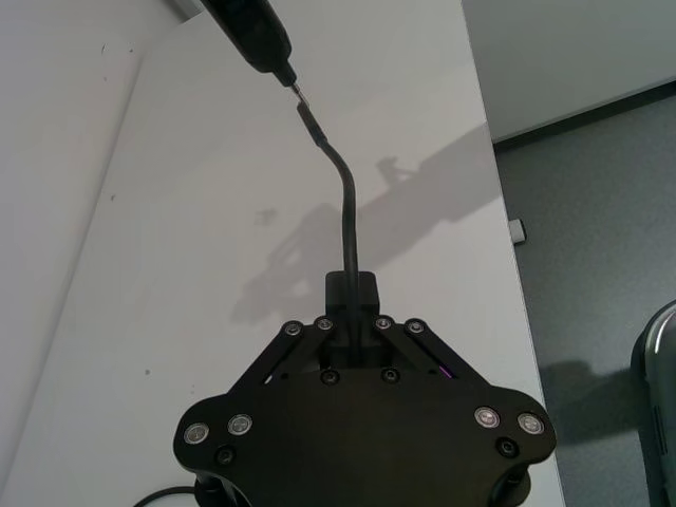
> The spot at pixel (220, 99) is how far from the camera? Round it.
The spot at pixel (220, 99) sits about 21 inches away.
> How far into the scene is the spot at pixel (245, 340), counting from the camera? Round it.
Roughly 13 inches from the viewpoint.
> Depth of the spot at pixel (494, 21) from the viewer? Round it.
Its depth is about 32 inches.
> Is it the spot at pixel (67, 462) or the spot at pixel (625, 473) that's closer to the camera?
The spot at pixel (67, 462) is nearer the lens.
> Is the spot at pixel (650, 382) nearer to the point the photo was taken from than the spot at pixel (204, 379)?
No.
